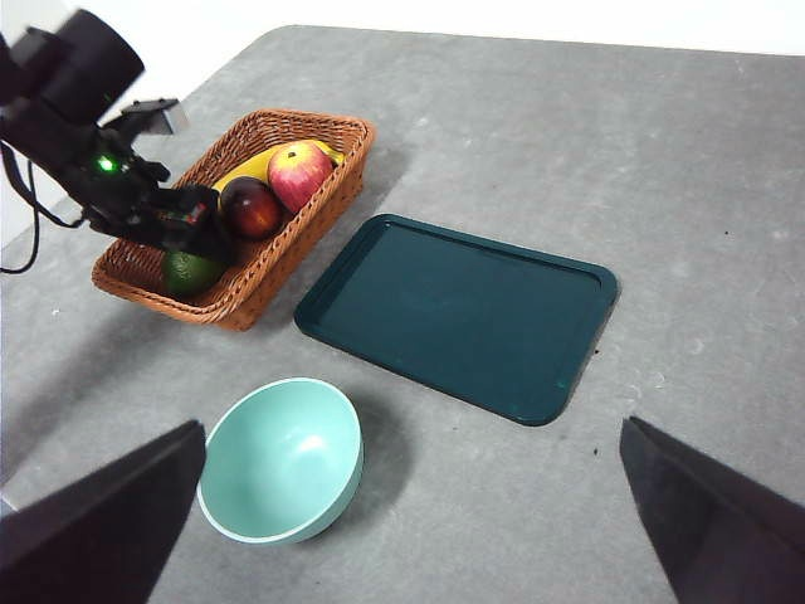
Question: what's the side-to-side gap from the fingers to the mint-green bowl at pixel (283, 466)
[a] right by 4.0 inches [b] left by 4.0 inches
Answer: b

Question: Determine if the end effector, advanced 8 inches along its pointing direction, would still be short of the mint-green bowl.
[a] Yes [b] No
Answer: a

